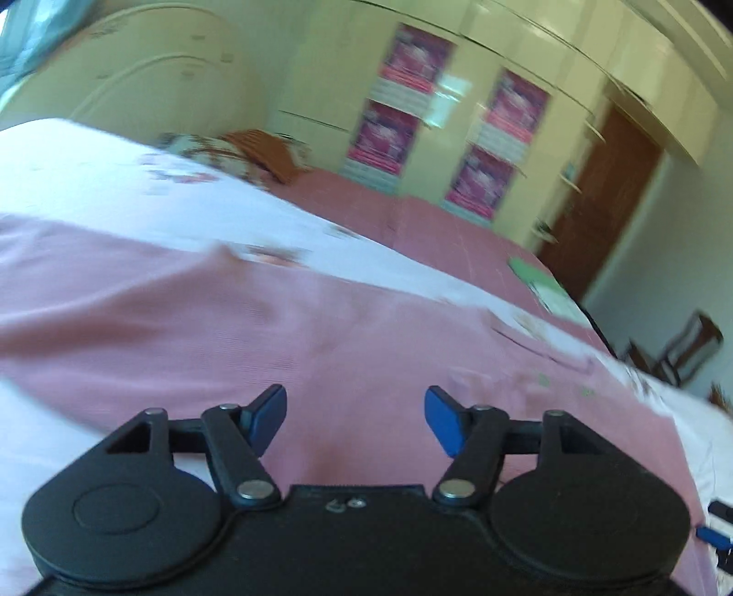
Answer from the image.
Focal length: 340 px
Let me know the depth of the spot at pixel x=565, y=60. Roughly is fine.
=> 156 cm
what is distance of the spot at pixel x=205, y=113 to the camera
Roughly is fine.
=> 121 cm
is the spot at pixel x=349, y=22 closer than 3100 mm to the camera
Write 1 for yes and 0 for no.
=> 1
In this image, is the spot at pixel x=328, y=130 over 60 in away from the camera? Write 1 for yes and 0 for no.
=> 1
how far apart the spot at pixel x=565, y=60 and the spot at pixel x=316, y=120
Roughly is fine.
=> 188 cm
